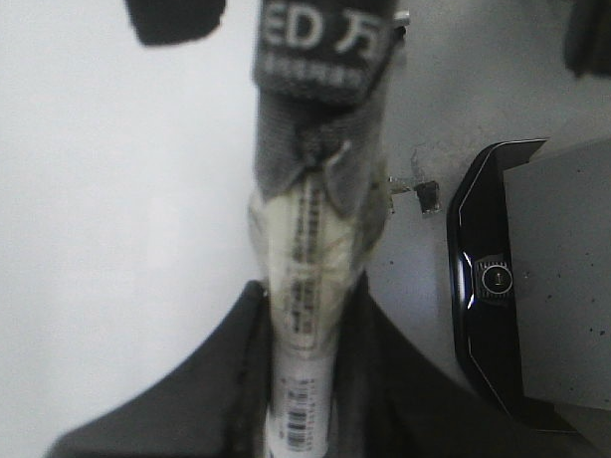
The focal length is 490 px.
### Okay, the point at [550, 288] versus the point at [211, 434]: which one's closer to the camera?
The point at [211, 434].

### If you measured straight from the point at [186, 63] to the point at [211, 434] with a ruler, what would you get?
36.1 centimetres.

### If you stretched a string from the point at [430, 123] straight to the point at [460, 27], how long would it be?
25.8 centimetres.

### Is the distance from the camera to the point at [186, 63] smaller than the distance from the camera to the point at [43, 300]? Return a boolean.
False

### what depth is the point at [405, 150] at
116.4 centimetres.

